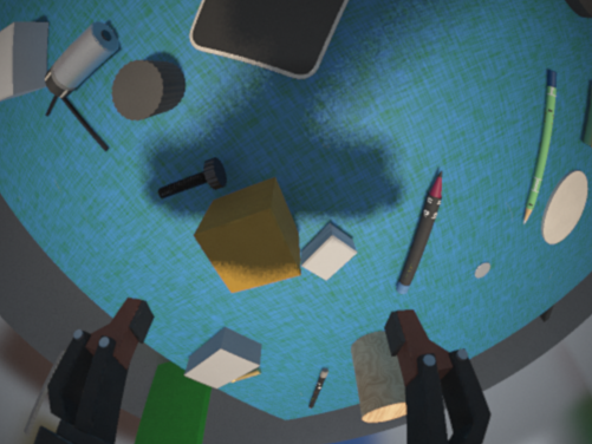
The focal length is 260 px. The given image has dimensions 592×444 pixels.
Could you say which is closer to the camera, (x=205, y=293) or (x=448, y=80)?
(x=448, y=80)

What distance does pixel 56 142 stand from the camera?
13.8 centimetres

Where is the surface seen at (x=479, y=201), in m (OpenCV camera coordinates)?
(0.146, -0.018, 0.173)

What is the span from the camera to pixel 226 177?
0.158 m

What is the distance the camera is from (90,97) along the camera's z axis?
0.126 m

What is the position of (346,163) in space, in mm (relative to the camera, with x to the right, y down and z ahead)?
(32, -37, 159)

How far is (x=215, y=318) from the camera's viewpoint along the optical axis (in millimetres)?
232

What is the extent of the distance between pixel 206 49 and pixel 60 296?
91.17 inches

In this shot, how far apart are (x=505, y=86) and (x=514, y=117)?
26 mm

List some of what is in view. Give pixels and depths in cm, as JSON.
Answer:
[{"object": "bolt", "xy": [212, 174], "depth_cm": 14.2}, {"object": "marker", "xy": [421, 235], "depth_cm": 17.6}, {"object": "cube", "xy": [251, 237], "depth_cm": 13.2}, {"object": "block", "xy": [327, 252], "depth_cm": 17.1}, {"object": "hex key", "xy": [79, 118], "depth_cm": 12.9}, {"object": "battery", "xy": [80, 59], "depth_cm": 9.3}]

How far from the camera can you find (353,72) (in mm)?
131

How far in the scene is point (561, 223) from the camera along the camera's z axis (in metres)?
0.181

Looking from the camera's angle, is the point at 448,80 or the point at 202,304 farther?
the point at 202,304

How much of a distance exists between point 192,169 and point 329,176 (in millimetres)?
89

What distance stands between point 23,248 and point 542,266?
2.517 m

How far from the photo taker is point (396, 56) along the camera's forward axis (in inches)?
4.90

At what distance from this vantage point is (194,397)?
51.49 inches
